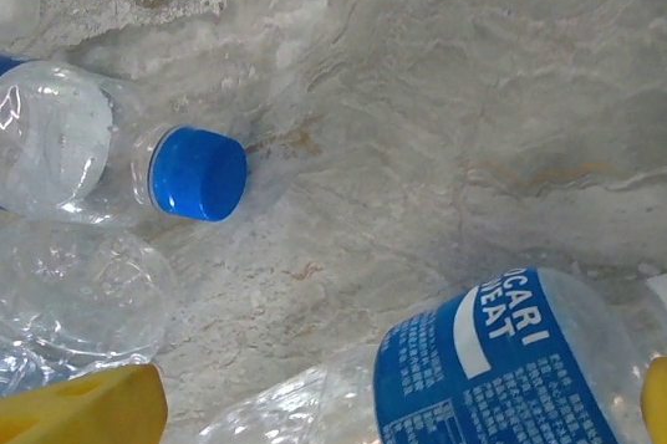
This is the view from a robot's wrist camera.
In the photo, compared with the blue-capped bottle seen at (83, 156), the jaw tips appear lower.
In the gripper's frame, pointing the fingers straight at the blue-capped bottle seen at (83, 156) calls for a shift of 101 mm left and 20 mm up.
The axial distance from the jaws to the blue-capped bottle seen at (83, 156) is 76 mm.
